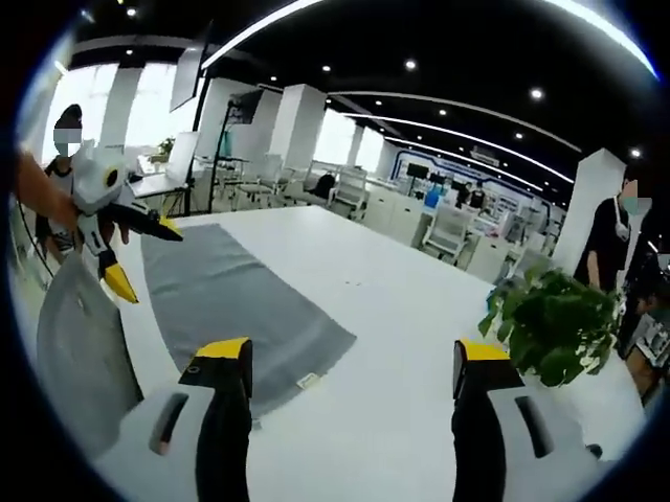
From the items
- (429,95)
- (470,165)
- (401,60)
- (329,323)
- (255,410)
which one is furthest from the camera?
(470,165)

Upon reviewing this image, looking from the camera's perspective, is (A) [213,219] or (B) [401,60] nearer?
(A) [213,219]

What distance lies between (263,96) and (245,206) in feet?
9.74

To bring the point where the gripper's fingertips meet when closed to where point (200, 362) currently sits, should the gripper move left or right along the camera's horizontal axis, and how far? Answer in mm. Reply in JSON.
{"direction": "left", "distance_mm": 76}

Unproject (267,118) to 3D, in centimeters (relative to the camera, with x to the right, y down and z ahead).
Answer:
(-188.9, -300.4, 445.1)

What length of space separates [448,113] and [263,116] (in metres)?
4.19

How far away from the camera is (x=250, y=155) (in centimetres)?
454.1

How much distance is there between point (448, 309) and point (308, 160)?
15.598 feet

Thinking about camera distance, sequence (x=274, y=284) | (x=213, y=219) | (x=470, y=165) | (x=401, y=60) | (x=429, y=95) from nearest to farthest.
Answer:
(x=274, y=284) → (x=213, y=219) → (x=401, y=60) → (x=429, y=95) → (x=470, y=165)

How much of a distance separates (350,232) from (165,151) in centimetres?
303.9

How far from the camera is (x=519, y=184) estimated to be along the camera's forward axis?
15.752 ft

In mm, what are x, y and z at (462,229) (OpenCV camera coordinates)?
(1394, -178, 2422)

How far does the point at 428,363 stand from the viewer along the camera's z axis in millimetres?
415

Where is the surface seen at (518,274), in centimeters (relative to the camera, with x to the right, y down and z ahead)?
(195.7, 34.5, 195.3)

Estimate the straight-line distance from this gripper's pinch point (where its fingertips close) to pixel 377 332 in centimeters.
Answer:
39.3

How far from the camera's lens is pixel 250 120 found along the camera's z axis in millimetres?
1640

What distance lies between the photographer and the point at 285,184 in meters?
3.77

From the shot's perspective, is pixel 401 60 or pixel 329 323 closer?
pixel 329 323

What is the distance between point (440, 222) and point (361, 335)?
2.42 metres

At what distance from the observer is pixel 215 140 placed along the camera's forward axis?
147.33 inches

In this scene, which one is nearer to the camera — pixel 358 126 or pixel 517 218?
pixel 517 218

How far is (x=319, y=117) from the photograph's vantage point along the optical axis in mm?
4405

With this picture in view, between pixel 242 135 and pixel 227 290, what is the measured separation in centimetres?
493.6

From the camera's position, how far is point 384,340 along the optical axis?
1.517ft

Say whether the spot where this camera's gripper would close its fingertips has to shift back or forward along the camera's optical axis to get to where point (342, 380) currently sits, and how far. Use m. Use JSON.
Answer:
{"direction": "forward", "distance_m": 0.213}

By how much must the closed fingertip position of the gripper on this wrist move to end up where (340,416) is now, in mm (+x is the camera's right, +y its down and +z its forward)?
(-20, 214, 141)

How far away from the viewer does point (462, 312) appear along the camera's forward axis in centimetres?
64.3
